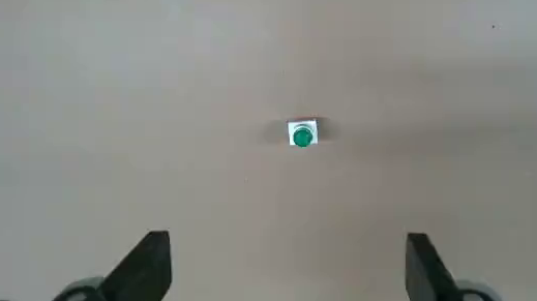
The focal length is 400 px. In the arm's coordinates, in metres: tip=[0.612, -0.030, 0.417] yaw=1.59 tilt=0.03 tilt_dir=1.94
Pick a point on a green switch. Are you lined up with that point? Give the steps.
Green switch: at (301, 134)
Where the gripper would land: (303, 110)
Gap right in the picture ≈ -0.001 m
Gap up in the picture ≈ -0.021 m
Picture right, in the arm's axes = (cos(yaw), sin(yaw)) = (cos(1.59), sin(1.59)) = (-0.019, 1.000)
Picture up, in the arm's axes = (-sin(yaw), cos(yaw)) = (-1.000, -0.019)
Move = gap right · picture right + gap up · picture up = -0.001 · (-0.019, 1.000) + (-0.021) · (-1.000, -0.019) = (0.021, -0.001) m
New position = tip + move = (0.612, -0.030) + (0.021, -0.001) = (0.633, -0.031) m
Distance to move = √(0.021² + (-0.001)²) = 0.021 m
Lined up (within 0.02 m)? 0.021 ≥ 0.02, so no
